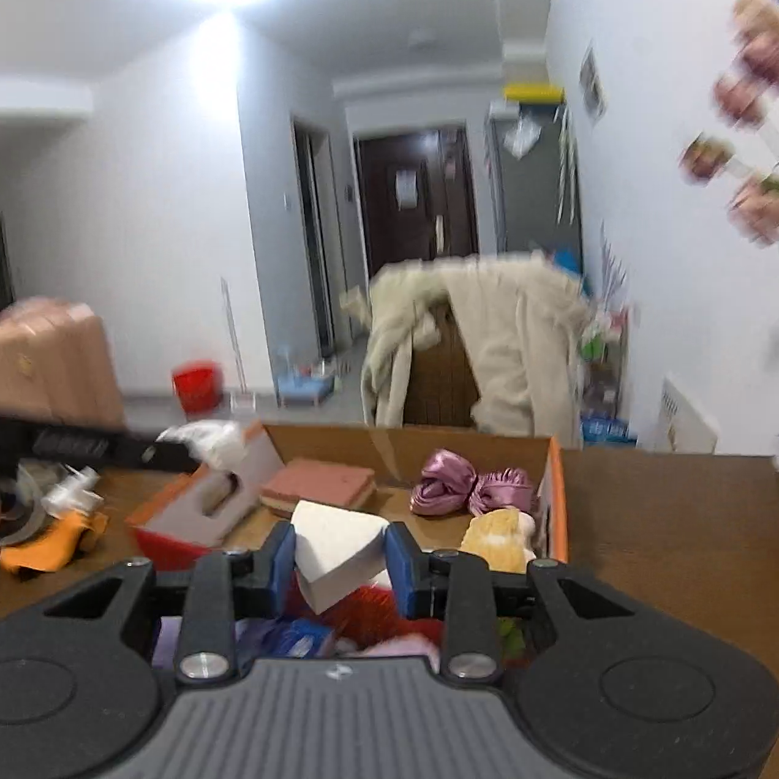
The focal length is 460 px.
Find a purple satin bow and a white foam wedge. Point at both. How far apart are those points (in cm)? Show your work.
Purple satin bow: at (471, 482), depth ≈ 42.3 cm
White foam wedge: at (335, 544), depth ≈ 13.3 cm
Offset in the image plane ≈ 12.7 cm
Depth offset = 42.3 − 13.3 = 29.0 cm
Total distance = √(offset in the image plane² + depth offset²) = √(12.7² + 29.0²) = 31.7 cm
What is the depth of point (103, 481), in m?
0.579
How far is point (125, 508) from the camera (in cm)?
50.7
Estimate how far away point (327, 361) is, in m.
3.712
